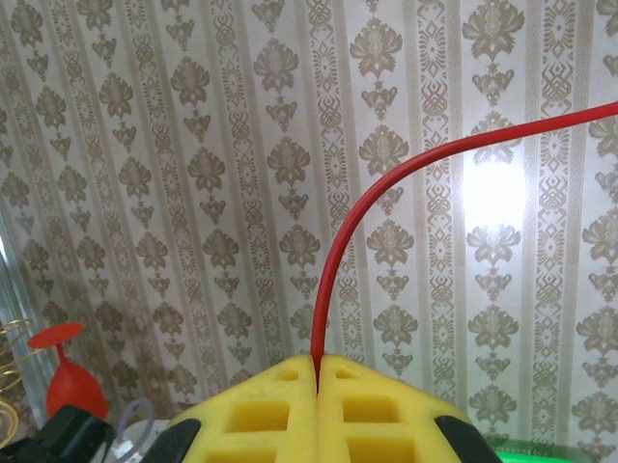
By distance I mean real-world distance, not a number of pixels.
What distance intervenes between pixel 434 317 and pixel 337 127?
318mm

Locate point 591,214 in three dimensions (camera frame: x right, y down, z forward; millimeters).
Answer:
(358, -21, 477)

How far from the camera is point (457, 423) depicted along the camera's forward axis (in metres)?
0.06

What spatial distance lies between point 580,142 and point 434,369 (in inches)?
15.02

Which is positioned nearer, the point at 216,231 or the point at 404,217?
the point at 404,217

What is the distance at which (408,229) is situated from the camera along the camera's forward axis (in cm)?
54.5

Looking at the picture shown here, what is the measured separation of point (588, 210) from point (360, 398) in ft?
1.75

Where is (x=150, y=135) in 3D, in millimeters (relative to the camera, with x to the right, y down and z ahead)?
(-266, -158, 617)

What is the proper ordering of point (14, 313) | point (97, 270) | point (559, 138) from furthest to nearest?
point (14, 313) > point (97, 270) > point (559, 138)

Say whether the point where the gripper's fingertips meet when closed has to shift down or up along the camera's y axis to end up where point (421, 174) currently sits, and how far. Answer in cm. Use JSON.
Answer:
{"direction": "up", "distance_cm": 11.4}

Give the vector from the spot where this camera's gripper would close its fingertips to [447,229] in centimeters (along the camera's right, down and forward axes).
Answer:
(19.0, -3.9, 43.8)

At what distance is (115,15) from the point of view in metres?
0.57

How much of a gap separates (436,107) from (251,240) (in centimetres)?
34.2

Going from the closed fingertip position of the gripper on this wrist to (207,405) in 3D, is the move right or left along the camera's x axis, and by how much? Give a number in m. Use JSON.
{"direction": "left", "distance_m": 0.020}

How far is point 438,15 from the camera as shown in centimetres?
46.3

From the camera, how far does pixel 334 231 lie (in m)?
0.58

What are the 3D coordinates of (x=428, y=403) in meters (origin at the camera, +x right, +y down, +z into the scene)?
(0.021, 0.031, 0.068)

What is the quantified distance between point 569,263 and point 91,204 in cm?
77.9

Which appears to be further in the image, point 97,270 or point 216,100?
point 97,270

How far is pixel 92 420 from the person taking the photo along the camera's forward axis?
17.93 inches

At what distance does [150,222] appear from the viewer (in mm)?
664

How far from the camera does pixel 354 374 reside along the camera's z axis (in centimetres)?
7.9

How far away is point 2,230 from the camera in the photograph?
2.475 feet

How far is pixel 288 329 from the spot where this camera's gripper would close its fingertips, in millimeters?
571

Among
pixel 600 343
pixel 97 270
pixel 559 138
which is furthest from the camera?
pixel 97 270

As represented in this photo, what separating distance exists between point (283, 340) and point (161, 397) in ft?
1.07
